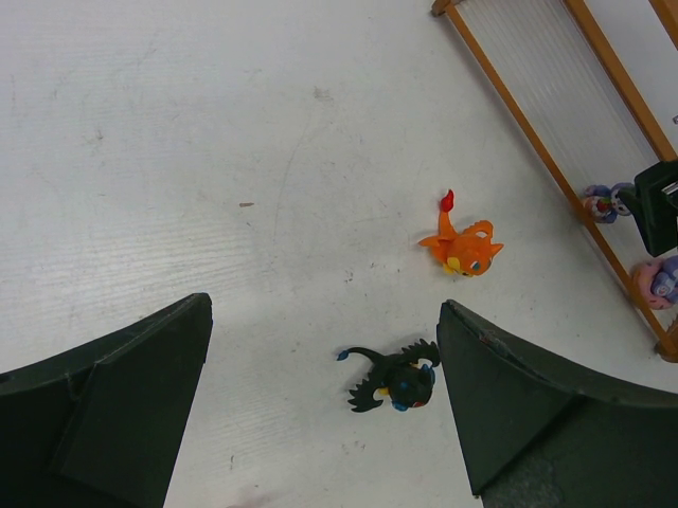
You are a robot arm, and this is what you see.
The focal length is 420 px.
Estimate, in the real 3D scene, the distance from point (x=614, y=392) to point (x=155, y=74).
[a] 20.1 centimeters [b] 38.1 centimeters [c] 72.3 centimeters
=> b
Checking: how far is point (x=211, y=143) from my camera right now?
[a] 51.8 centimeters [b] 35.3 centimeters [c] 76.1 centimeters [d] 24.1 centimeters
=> b
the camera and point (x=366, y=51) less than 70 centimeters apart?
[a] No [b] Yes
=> b
